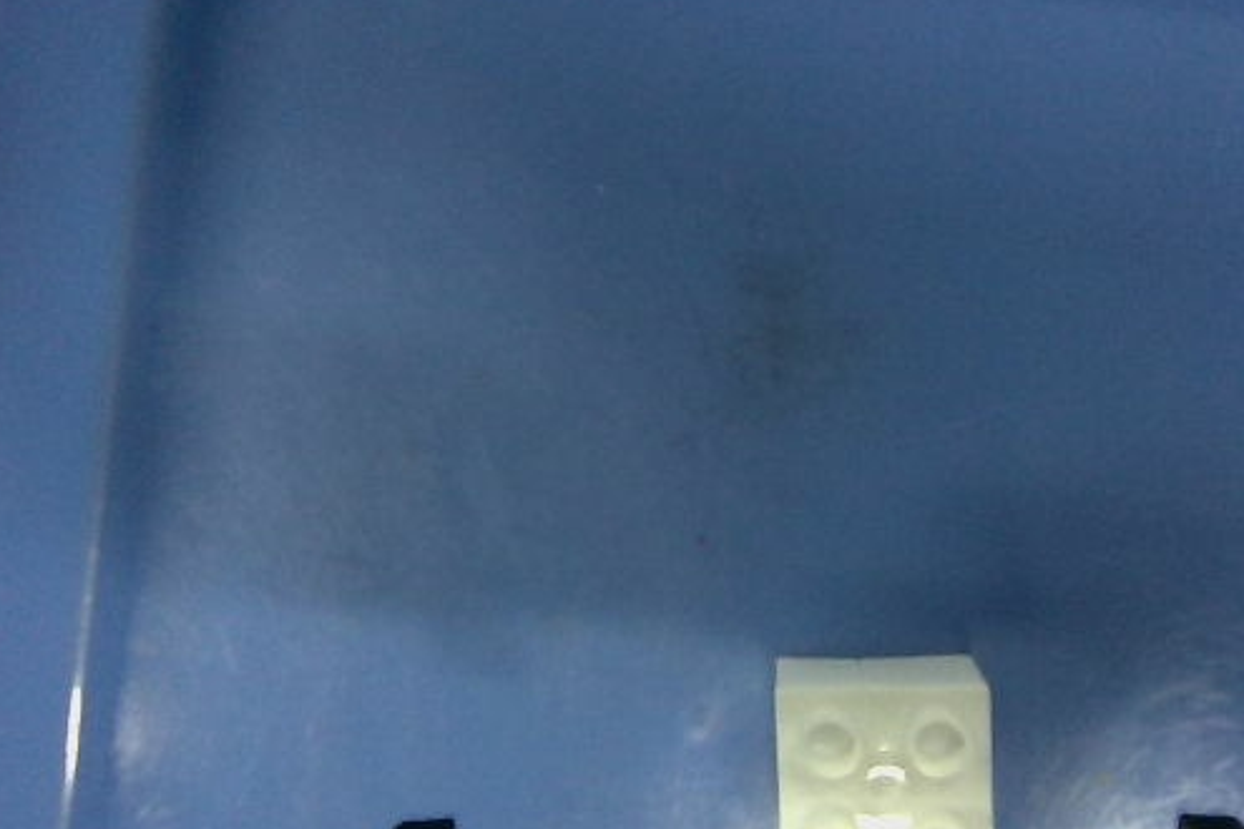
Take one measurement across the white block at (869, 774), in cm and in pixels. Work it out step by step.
Real span: about 3.1 cm
Opposite edges: (780, 774), (991, 774)
Apparent span = 991 - 780 = 211 px
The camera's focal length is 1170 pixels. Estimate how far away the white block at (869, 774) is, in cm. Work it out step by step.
Depth = focal length * real span / apparent span = 1170 * 3.1 / 211 = 17.2 cm
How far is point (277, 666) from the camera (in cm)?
19.9
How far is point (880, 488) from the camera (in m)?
0.190
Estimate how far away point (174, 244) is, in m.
0.197
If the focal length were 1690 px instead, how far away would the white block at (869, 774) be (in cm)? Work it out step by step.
Depth = focal length * real span / apparent span = 1690 * 3.1 / 211 = 24.8 cm
